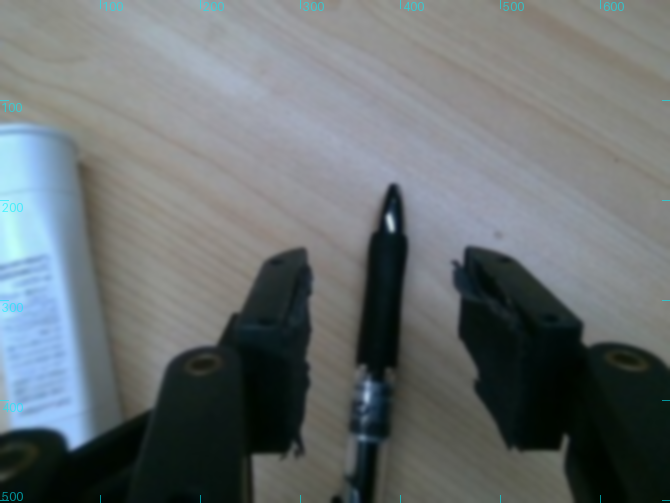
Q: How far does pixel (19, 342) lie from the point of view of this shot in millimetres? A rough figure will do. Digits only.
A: 114
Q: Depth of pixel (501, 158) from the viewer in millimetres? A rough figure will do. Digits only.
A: 149
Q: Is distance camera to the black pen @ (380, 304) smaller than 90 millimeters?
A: no
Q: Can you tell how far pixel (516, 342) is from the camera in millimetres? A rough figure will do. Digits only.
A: 72
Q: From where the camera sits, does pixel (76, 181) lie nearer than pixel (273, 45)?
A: yes
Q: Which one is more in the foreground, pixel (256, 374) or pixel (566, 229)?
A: pixel (256, 374)
